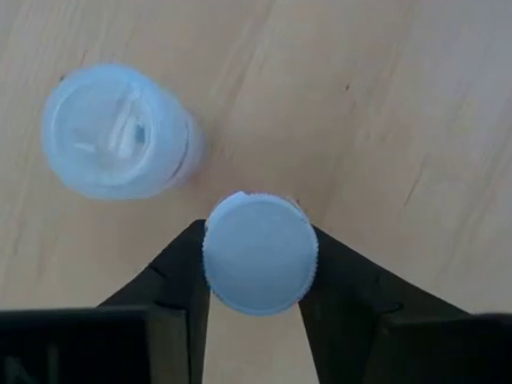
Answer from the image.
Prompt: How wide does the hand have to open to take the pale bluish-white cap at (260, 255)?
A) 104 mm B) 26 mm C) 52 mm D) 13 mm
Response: B

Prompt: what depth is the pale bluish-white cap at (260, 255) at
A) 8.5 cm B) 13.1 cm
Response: A

